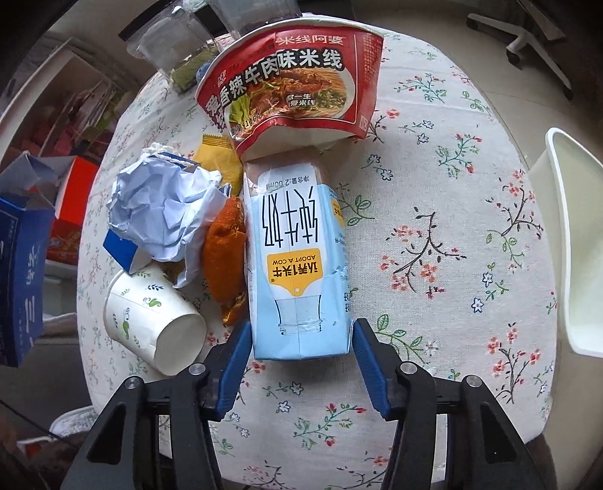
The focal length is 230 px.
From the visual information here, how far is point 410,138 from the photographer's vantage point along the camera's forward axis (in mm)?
141

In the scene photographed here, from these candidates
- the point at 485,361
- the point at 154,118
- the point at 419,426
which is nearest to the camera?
the point at 419,426

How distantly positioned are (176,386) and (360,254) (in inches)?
4.76

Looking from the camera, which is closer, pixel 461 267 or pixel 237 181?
pixel 461 267

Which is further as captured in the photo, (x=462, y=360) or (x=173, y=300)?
(x=173, y=300)

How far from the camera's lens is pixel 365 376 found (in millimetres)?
91

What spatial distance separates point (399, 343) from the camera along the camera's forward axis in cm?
12.5

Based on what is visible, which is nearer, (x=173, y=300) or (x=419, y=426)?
(x=419, y=426)

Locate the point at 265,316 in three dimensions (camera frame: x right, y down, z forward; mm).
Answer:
(-19, 26, 115)

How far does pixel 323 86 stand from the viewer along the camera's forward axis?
0.325 ft

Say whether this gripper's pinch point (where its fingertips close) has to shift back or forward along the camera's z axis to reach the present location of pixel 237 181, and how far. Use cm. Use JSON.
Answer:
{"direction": "forward", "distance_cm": 4.3}

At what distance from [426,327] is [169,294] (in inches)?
6.70

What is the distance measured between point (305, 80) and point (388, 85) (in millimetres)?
113

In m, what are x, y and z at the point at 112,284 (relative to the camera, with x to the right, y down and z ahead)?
(-0.157, 0.016, 0.144)

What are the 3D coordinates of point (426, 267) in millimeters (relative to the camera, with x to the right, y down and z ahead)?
(75, 2, 127)

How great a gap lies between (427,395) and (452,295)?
81 mm

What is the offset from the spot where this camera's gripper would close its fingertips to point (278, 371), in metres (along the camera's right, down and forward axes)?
(-0.017, 0.035, 0.014)

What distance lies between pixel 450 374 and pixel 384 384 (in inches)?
3.14

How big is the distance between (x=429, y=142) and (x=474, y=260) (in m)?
0.092

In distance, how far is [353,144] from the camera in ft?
0.504

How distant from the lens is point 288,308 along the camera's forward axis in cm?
11.4

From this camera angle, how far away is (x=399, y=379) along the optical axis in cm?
7.2

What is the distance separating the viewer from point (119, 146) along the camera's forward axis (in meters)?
0.282

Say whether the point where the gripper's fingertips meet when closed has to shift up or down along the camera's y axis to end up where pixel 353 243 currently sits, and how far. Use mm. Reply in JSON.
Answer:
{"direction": "up", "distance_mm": 50}

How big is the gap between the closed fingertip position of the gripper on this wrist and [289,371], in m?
0.037

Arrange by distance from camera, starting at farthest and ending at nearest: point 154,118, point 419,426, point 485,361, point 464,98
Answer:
1. point 154,118
2. point 464,98
3. point 485,361
4. point 419,426

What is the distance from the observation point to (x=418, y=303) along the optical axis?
0.413 ft
